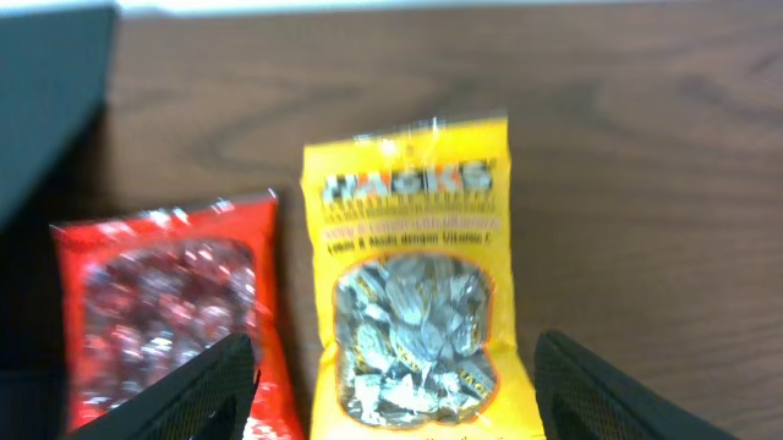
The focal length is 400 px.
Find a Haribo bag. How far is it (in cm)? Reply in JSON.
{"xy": [422, 378], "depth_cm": 17.2}
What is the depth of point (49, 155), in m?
0.225
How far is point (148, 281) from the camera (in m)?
0.189
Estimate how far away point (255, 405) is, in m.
0.177
